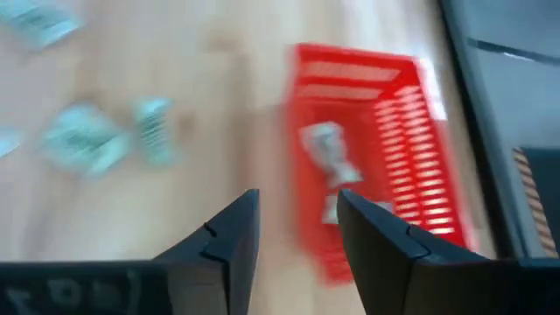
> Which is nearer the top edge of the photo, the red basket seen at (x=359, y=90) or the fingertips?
the red basket seen at (x=359, y=90)
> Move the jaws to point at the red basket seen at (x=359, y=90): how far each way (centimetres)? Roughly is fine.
right by 6 and up by 2
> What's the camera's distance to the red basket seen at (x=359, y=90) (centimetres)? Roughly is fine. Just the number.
24
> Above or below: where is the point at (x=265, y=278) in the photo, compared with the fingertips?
below
